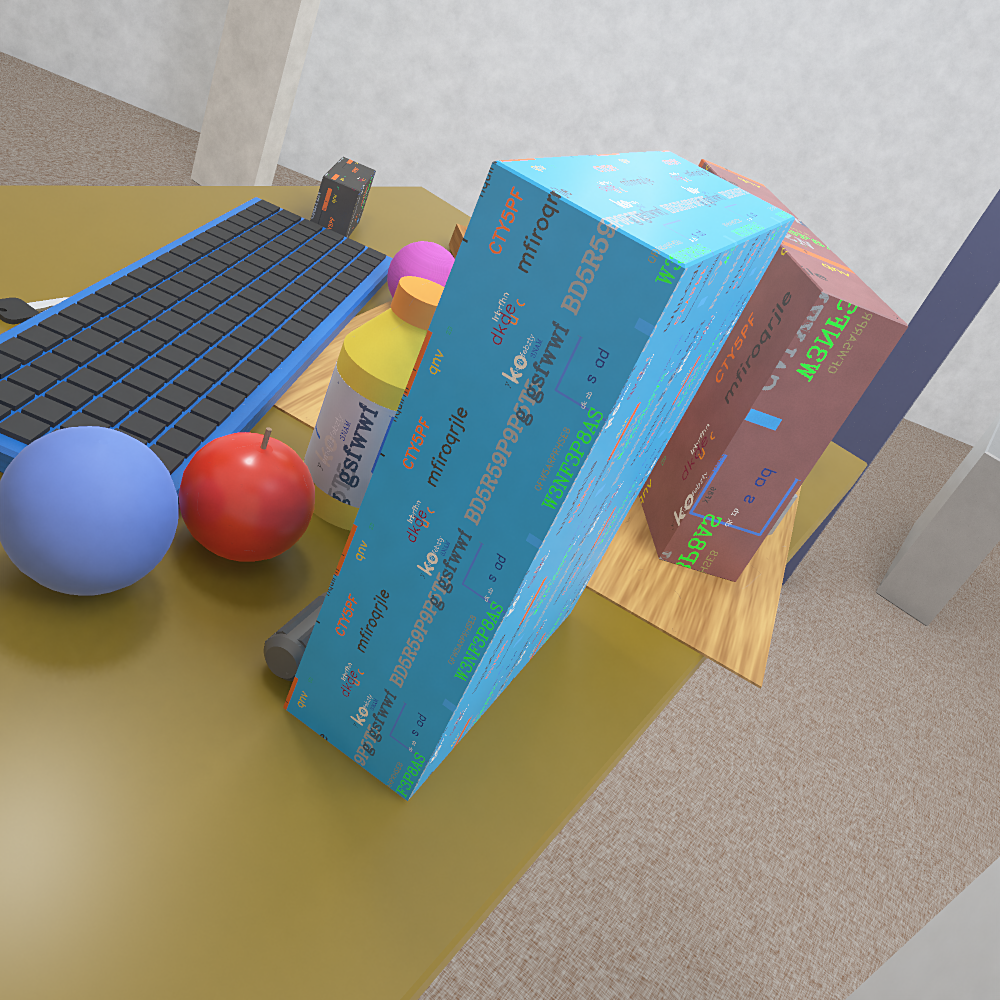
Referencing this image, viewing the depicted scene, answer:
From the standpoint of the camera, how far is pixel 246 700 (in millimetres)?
369

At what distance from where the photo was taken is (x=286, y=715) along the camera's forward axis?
1.216 ft

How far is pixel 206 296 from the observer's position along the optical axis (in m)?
0.595

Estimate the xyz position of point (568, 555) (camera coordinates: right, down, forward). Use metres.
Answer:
(0.026, 0.021, 0.363)

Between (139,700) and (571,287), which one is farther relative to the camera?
(139,700)

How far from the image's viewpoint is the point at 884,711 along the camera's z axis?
1.904 meters

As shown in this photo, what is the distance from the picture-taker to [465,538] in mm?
306

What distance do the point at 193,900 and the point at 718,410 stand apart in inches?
15.39

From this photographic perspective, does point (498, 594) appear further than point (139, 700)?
No

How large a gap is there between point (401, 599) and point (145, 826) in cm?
11.2

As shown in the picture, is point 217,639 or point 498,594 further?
point 217,639

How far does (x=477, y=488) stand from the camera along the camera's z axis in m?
0.297

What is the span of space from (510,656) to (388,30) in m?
3.067

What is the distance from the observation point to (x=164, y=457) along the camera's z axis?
445 mm

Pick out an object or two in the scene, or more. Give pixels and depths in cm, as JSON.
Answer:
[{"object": "keyboard", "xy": [187, 335], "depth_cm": 54.6}, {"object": "box", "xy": [524, 439], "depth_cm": 28.4}]

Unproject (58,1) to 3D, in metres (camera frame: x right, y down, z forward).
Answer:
(-1.401, -1.582, 2.980)

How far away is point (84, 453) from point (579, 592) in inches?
9.58

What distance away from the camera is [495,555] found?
0.303 metres
